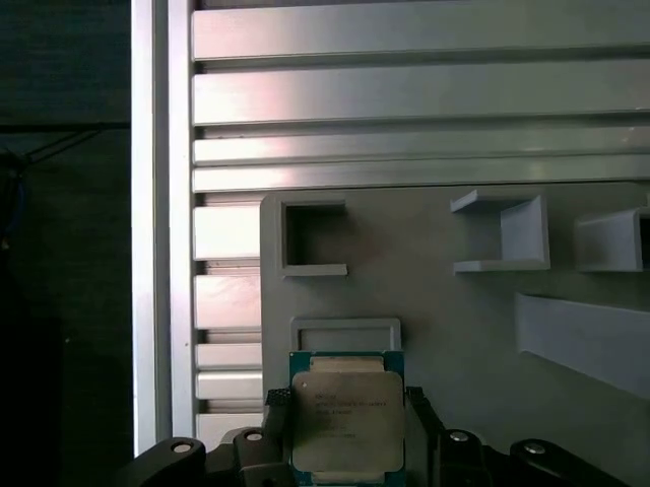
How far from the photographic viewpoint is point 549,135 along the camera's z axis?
0.763 feet

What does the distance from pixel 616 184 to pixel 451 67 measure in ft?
0.377

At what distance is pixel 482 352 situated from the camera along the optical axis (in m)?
0.221

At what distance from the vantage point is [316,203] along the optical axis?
0.193 m

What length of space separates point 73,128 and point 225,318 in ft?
3.112

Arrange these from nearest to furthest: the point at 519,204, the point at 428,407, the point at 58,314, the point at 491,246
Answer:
the point at 428,407, the point at 519,204, the point at 491,246, the point at 58,314

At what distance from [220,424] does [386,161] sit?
0.586 feet

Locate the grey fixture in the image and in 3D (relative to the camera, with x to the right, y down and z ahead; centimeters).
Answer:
[427, 304], at (5.8, 3.2, 22.3)

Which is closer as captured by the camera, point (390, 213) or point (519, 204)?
point (519, 204)

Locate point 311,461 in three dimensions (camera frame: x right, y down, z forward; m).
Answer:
(-0.004, 0.081, 0.152)

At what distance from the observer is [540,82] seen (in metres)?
0.233

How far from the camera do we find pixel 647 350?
0.132 meters

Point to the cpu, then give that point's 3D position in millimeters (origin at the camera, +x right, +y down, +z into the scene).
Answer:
[345,420], at (9, 65, 152)

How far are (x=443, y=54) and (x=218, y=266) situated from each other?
182mm

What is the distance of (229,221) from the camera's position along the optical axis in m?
0.235

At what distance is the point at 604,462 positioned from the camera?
0.217 meters

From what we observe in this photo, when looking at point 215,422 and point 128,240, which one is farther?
point 128,240

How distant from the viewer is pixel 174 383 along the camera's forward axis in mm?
232

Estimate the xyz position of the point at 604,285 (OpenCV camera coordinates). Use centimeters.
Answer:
(15.7, 2.1, 22.2)
